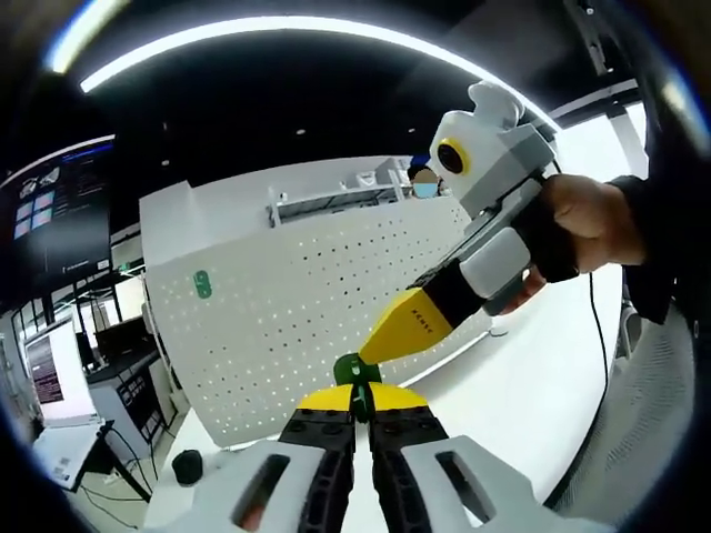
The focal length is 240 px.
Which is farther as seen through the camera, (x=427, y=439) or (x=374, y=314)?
(x=374, y=314)

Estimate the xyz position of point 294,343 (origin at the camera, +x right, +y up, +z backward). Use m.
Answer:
(-0.107, -0.119, -0.376)

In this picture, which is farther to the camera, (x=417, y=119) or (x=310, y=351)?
(x=417, y=119)

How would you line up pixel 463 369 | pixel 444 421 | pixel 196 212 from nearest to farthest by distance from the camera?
pixel 444 421 < pixel 463 369 < pixel 196 212

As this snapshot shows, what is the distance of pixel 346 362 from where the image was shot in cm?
11.9

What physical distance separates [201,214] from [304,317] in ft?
9.319

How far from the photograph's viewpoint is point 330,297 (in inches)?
15.88

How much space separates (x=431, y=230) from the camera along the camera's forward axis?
0.491 metres

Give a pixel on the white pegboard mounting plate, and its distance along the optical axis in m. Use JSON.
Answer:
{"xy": [311, 310], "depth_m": 0.389}

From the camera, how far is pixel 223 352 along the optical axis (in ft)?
1.082

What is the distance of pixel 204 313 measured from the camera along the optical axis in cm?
32.3

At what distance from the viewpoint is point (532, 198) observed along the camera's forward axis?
8.5 cm

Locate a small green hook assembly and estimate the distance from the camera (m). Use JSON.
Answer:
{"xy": [357, 371], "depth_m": 0.115}

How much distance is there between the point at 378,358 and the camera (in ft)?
0.347

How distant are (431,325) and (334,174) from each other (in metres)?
3.425

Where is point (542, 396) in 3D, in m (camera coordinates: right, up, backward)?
(0.290, -0.195, -0.245)

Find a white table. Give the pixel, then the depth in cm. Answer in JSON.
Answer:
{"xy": [522, 389], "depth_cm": 28.9}

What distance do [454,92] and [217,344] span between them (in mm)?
3417

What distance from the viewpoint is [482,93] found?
98 mm

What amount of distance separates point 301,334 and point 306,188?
2948mm
